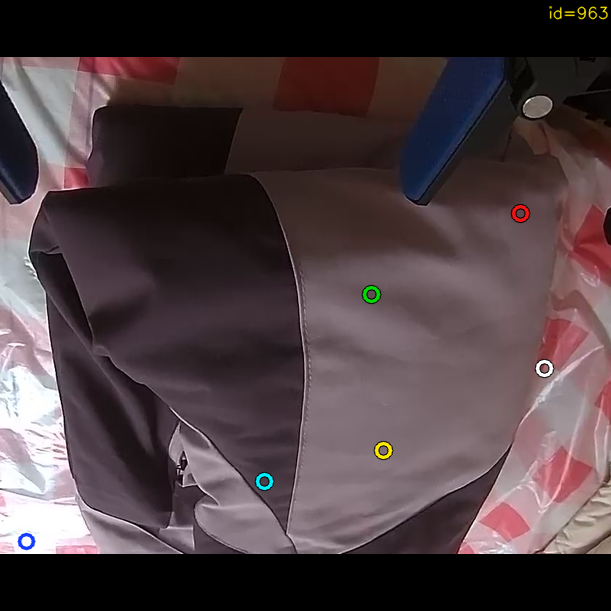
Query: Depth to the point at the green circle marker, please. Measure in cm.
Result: 16.4 centimeters.
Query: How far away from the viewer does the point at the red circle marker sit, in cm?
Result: 19.1 centimeters.
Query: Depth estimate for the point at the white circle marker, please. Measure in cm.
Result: 41.4 centimeters.
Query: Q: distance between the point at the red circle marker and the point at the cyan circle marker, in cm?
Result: 17.0 centimeters.
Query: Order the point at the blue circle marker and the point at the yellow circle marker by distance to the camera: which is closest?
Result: The point at the yellow circle marker.
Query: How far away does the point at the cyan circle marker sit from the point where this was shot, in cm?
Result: 18.9 centimeters.
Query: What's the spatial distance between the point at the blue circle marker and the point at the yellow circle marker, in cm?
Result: 47.1 centimeters.
